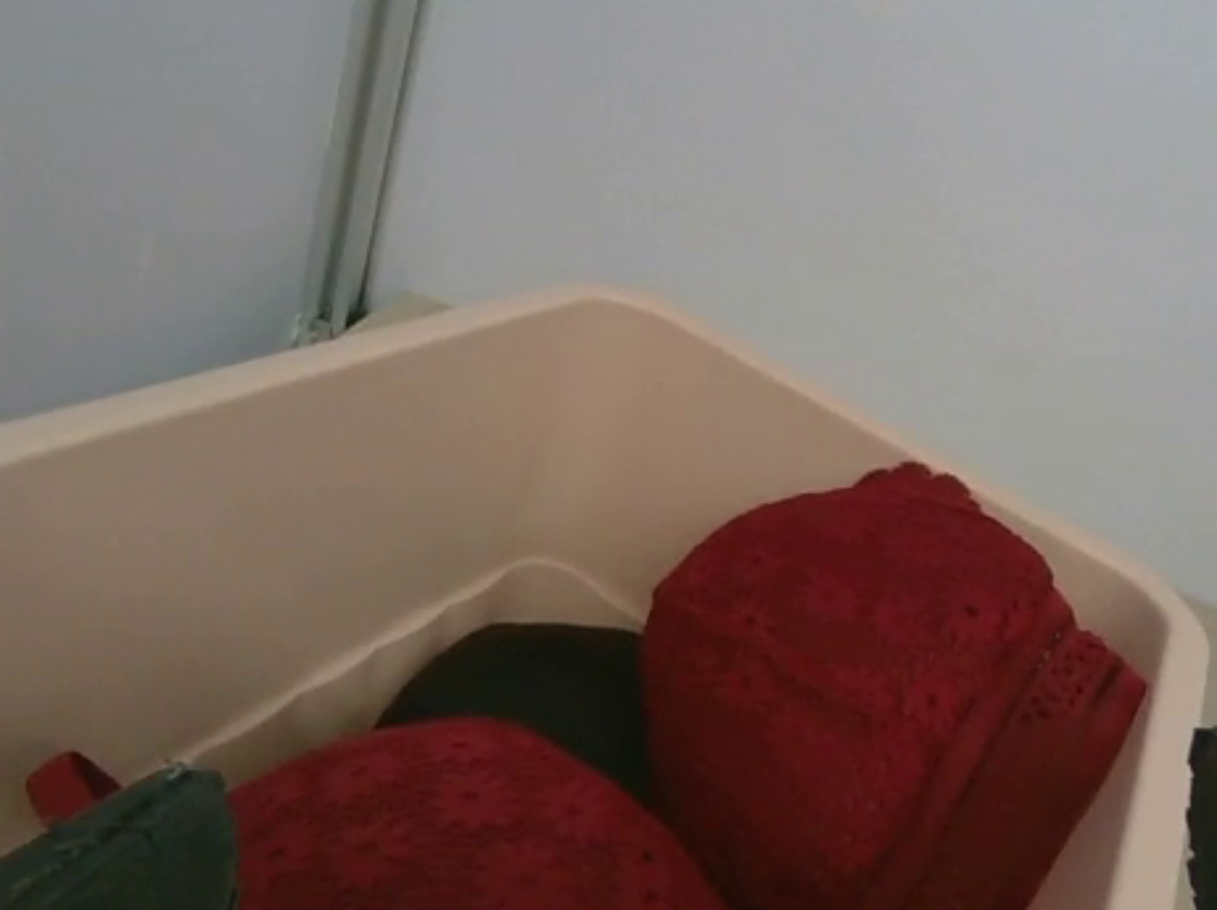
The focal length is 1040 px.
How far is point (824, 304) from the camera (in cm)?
58.7
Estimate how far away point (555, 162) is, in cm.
58.0
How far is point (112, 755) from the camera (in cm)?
23.0
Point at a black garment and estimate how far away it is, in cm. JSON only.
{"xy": [563, 681], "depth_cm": 29.7}
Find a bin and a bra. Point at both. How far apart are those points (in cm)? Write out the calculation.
Bin: at (204, 568), depth ≈ 23.1 cm
Bra: at (885, 718), depth ≈ 23.6 cm
Offset in the image plane ≈ 15.8 cm
Depth offset = 23.6 - 23.1 = 0.5 cm
Distance = √(offset in the image plane² + depth offset²) = √(15.8² + 0.5²) = 15.8 cm
